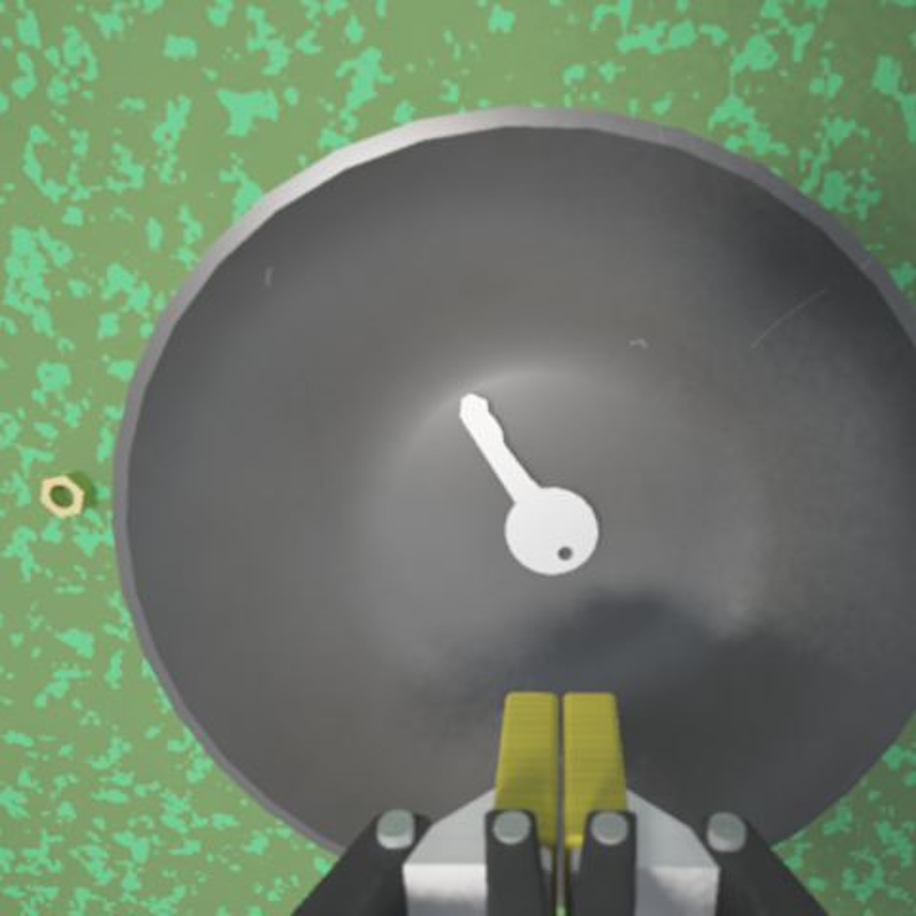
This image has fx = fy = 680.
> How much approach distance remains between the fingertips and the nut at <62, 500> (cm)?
Roughly 5.8 centimetres ahead of the tips.
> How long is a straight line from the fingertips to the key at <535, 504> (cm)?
Roughly 5.7 centimetres.
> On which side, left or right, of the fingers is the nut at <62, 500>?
Left.
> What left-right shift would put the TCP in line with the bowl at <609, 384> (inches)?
Around 0.4 inches right.
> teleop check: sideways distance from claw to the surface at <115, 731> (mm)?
Looks like 124 millimetres left.
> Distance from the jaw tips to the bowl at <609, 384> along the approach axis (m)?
The bowl at <609, 384>: 0.056 metres.
